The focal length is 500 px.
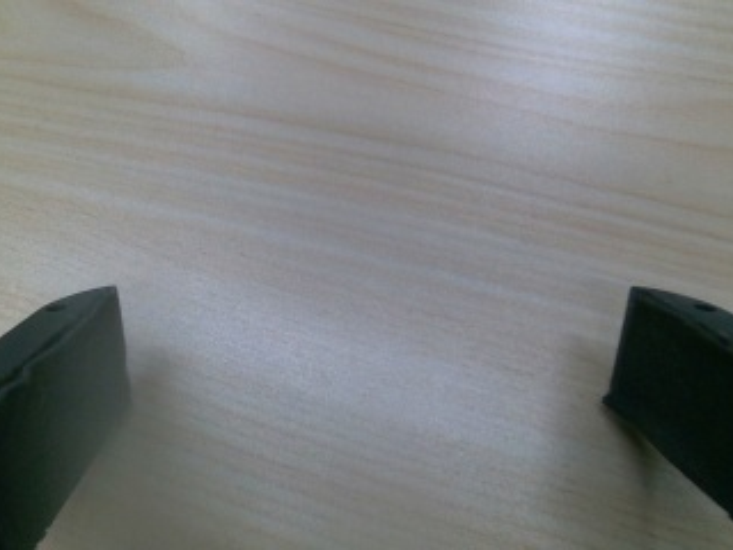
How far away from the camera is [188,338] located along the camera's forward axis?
0.109 m

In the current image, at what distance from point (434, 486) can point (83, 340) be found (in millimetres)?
72

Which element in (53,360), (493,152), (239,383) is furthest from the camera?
(493,152)

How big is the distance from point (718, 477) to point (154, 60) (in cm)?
15.7

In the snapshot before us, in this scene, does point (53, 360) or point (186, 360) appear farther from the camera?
point (186, 360)

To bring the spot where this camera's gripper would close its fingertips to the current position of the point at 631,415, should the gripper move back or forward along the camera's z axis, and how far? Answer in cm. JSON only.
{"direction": "back", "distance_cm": 2.2}

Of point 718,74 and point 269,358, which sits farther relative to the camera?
point 718,74

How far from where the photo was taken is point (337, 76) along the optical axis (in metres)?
0.139

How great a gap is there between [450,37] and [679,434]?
0.118 m

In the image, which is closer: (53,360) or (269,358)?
(53,360)

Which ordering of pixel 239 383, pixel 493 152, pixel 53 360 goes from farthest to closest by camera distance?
pixel 493 152 > pixel 239 383 > pixel 53 360

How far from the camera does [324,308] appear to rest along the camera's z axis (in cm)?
11.4

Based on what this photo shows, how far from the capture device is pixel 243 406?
104mm

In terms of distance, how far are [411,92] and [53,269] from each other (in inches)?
4.03

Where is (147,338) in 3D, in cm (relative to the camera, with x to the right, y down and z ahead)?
(-4.9, 1.4, 10.9)

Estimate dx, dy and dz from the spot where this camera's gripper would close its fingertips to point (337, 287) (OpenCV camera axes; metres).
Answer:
(-0.006, -0.004, 0.003)

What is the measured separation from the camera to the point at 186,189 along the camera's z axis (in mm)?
122

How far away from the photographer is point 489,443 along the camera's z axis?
0.346ft

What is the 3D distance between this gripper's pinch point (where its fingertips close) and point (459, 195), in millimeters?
37

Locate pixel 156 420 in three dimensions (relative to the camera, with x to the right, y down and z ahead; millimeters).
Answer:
(-44, 31, 102)

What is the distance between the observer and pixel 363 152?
12.8 centimetres

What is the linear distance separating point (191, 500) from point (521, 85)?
13.3 cm

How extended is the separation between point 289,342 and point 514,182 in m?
0.068

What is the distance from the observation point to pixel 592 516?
101mm

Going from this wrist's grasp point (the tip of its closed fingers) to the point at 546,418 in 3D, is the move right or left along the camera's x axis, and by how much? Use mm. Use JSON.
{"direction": "right", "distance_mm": 38}

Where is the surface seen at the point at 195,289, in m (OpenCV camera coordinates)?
(-0.040, 0.003, 0.113)

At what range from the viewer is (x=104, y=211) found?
4.68 inches
